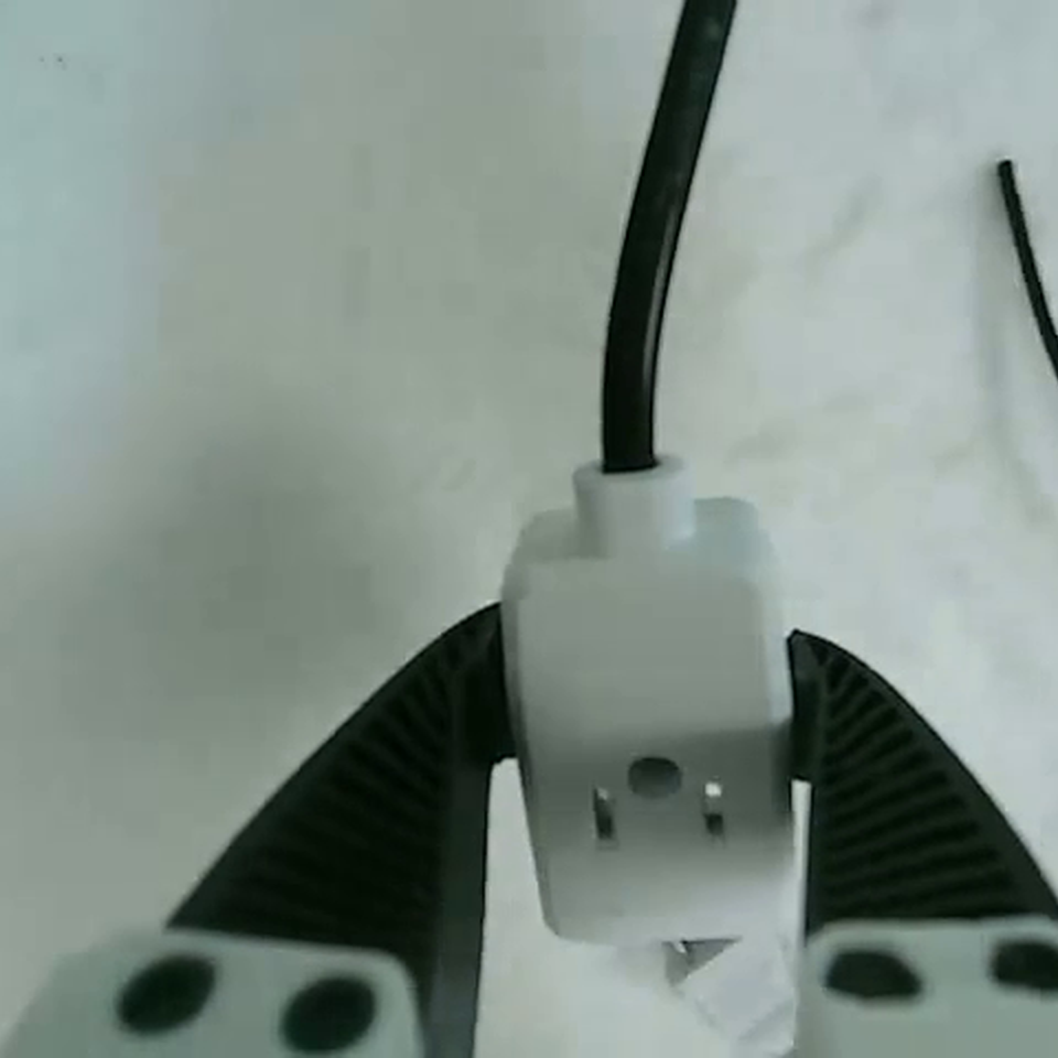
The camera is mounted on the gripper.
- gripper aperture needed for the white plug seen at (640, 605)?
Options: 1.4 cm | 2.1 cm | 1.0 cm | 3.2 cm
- 3.2 cm
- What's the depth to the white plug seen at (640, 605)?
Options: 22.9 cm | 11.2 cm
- 11.2 cm
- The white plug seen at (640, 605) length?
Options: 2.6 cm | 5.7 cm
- 5.7 cm
